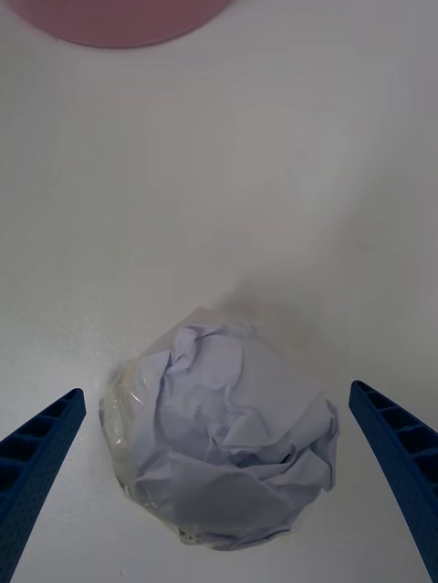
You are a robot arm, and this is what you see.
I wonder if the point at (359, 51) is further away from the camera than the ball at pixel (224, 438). Yes.
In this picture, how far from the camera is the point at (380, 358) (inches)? Roughly 6.5 inches.
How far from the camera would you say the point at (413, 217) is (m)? Its depth is about 0.172 metres.
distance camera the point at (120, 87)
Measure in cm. It's about 17.6 centimetres away.
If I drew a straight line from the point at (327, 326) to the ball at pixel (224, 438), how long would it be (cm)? I get 9.4 centimetres.
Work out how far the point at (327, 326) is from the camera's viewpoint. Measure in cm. Looks like 16.6 centimetres.
